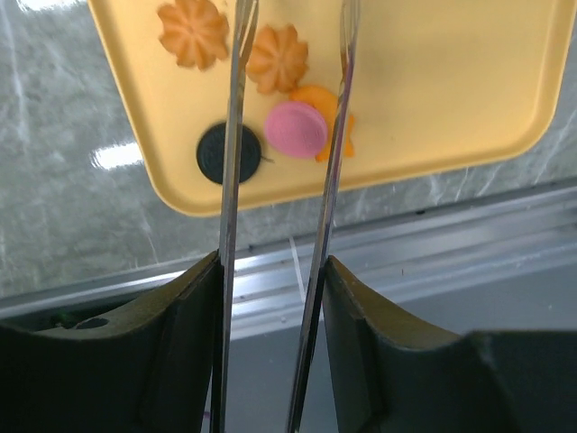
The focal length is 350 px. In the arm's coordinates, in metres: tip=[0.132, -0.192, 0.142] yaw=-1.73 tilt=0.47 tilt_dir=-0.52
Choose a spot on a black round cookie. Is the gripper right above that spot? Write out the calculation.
Black round cookie: at (211, 144)
Going straight down, the gripper lands at: (251, 172)
Error right in the image ~ -0.027 m
Error up in the image ~ 0.022 m
Image right, in the arm's axes = (cos(yaw), sin(yaw)) = (cos(-1.73), sin(-1.73)) = (-0.159, -0.987)
Image up, in the arm's axes = (-sin(yaw), cos(yaw)) = (0.987, -0.159)
Move = error right * image right + error up * image up = -0.027 * (-0.159, -0.987) + 0.022 * (0.987, -0.159) = (0.026, 0.023) m
Target = tip + move = (0.132, -0.192) + (0.026, 0.023) = (0.158, -0.169) m
Distance to move = sqrt(0.026**2 + 0.023**2) = 0.035 m
Lined up (within 0.02 m)? 0.035 >= 0.02, so no
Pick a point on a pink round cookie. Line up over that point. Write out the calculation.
Pink round cookie: at (295, 128)
Going straight down, the gripper lands at: (251, 172)
Error right in the image ~ 0.030 m
Error up in the image ~ 0.033 m
Image right, in the arm's axes = (cos(yaw), sin(yaw)) = (cos(-1.73), sin(-1.73)) = (-0.159, -0.987)
Image up, in the arm's axes = (-sin(yaw), cos(yaw)) = (0.987, -0.159)
Move = error right * image right + error up * image up = 0.030 * (-0.159, -0.987) + 0.033 * (0.987, -0.159) = (0.028, -0.035) m
Target = tip + move = (0.132, -0.192) + (0.028, -0.035) = (0.160, -0.227) m
Distance to move = sqrt(0.028**2 + (-0.035)**2) = 0.045 m
Lined up already (within 0.02 m)? 0.045 >= 0.02, so no
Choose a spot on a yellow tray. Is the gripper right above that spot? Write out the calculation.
Yellow tray: at (457, 77)
Going straight down, the gripper lands at: (251, 172)
Error right in the image ~ 0.153 m
Error up in the image ~ 0.065 m
Image right, in the arm's axes = (cos(yaw), sin(yaw)) = (cos(-1.73), sin(-1.73)) = (-0.159, -0.987)
Image up, in the arm's axes = (-sin(yaw), cos(yaw)) = (0.987, -0.159)
Move = error right * image right + error up * image up = 0.153 * (-0.159, -0.987) + 0.065 * (0.987, -0.159) = (0.040, -0.161) m
Target = tip + move = (0.132, -0.192) + (0.040, -0.161) = (0.172, -0.353) m
Distance to move = sqrt(0.040**2 + (-0.161)**2) = 0.166 m
Lined up (within 0.02 m)? 0.166 >= 0.02, so no
